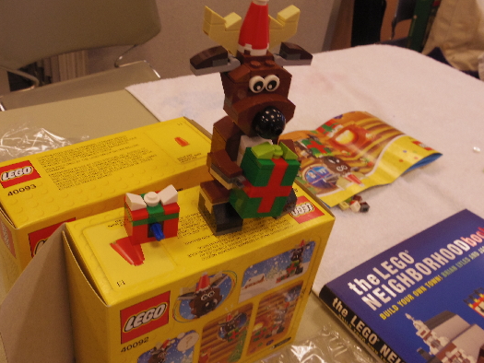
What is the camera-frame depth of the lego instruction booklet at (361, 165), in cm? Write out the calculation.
Opposite edges: (281, 136), (440, 154)
Physical size parallel to the image plane ≈ 19.9 cm
Size in the image = √((440 − 281)² + (154 − 136)²) = 160 px
Focal length ≈ 460 px
Distance from the camera = focal length × physical size ÷ size in the image = 460 × 19.9 ÷ 160 = 57.2 cm
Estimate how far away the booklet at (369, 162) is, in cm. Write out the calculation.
Opposite edges: (281, 136), (440, 154)
Physical size parallel to the image plane ≈ 19.9 cm
Size in the image = √((440 − 281)² + (154 − 136)²) = 160 px
Distance from the camera = focal length × physical size ÷ size in the image = 460 × 19.9 ÷ 160 = 57.2 cm
